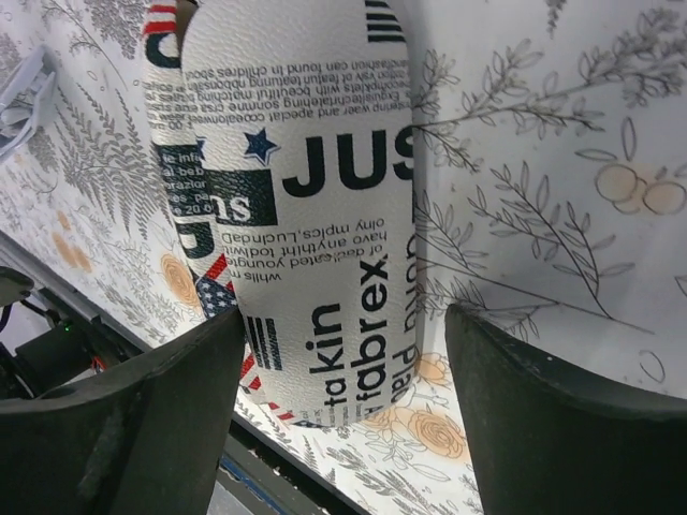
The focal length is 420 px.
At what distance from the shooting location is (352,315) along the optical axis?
0.455 ft

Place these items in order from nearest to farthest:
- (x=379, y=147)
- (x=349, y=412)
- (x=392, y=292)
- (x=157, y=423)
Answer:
1. (x=157, y=423)
2. (x=379, y=147)
3. (x=392, y=292)
4. (x=349, y=412)

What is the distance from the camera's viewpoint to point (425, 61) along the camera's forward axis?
116mm

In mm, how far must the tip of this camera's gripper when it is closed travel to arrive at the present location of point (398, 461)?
114

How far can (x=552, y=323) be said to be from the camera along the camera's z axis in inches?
5.10

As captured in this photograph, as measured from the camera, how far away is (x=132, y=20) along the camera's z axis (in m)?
0.185

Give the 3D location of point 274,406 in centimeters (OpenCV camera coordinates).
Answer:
(-2.8, 5.5, 16.1)

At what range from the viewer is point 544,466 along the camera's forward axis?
0.245 ft

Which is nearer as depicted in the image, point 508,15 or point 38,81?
point 508,15

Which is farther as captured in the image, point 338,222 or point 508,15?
point 338,222

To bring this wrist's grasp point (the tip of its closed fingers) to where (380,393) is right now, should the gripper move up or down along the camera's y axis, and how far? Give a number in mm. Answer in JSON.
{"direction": "down", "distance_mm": 31}

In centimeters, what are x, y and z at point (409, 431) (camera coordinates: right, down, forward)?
(3.0, 8.1, 20.1)

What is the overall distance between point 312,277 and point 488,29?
81mm

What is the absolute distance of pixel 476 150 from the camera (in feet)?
0.391

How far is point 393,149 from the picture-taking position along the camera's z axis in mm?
118

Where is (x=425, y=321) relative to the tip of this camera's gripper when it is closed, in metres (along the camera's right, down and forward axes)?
(0.032, 0.003, 0.012)

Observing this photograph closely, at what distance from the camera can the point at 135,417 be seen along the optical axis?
0.241 ft

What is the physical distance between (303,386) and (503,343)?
0.078m

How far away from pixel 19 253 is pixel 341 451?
0.541m

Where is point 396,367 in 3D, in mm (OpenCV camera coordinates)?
(18, 39, 157)

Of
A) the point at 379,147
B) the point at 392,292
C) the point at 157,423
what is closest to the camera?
the point at 157,423

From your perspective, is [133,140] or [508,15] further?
[133,140]

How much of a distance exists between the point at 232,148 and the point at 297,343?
6.6 cm

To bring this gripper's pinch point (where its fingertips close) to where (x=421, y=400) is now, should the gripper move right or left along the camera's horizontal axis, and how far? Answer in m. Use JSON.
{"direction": "right", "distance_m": 0.034}

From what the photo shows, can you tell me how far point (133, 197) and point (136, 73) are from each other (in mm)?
88

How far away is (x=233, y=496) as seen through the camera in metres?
0.431

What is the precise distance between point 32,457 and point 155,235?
0.238 m
